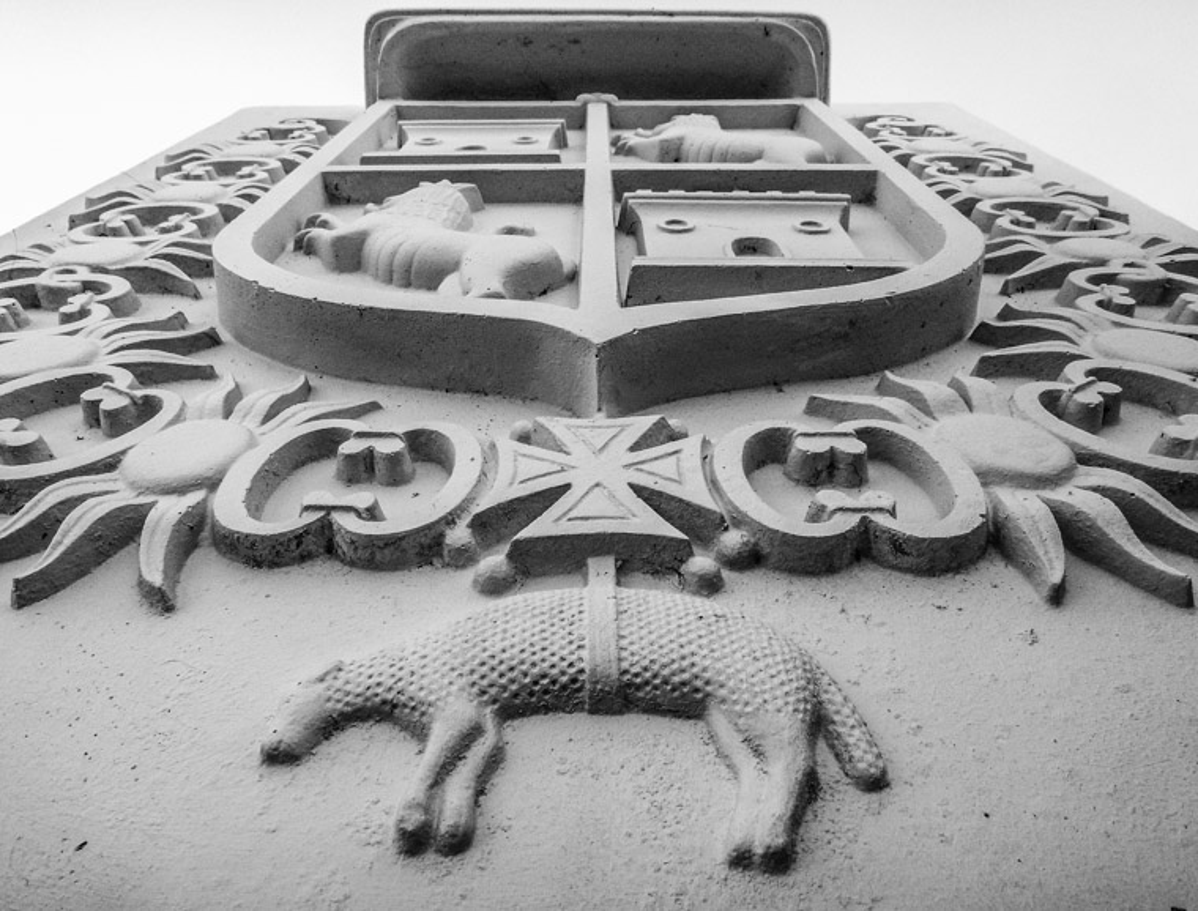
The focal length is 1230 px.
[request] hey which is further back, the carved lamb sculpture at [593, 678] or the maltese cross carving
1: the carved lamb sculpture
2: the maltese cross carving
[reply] 2: the maltese cross carving
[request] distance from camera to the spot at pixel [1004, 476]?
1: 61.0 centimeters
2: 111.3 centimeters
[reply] 2: 111.3 centimeters
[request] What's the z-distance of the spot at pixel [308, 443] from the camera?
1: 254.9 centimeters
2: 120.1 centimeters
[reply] 2: 120.1 centimeters
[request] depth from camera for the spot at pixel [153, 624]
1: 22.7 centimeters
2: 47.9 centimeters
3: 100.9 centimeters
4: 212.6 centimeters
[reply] 3: 100.9 centimeters
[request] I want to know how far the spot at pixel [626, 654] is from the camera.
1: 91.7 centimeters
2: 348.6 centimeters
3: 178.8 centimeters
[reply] 1: 91.7 centimeters
